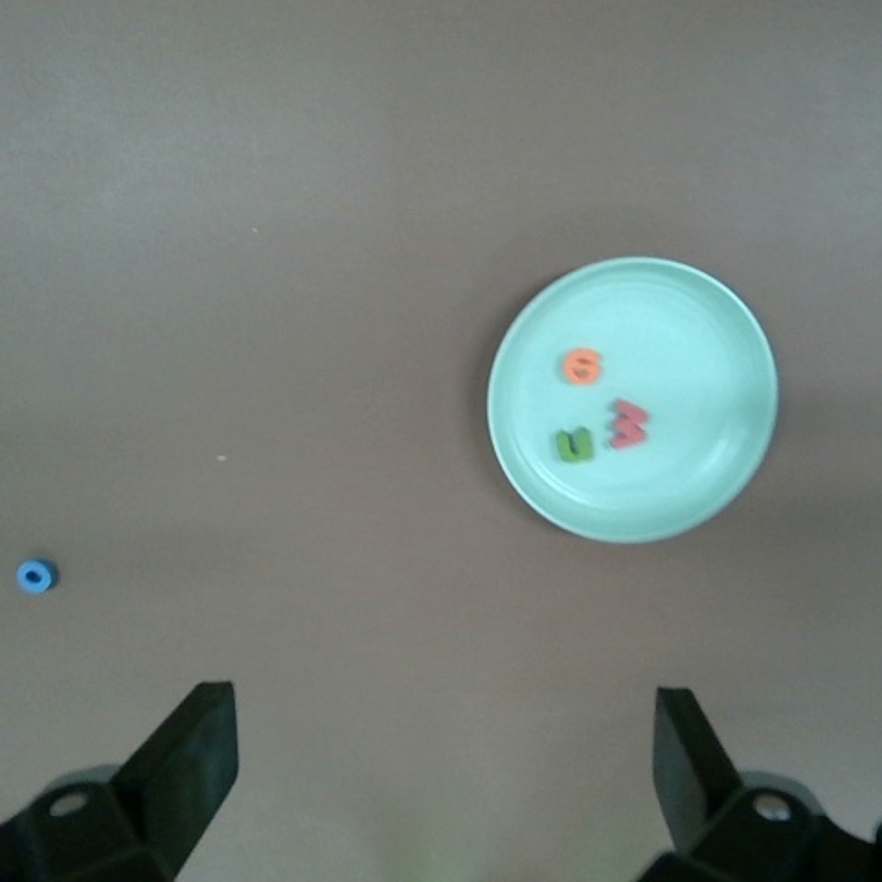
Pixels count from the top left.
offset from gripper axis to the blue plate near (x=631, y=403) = right by 11 cm, up by 5 cm
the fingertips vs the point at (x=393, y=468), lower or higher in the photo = lower
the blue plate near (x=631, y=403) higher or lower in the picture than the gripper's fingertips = higher
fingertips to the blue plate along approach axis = 35 cm
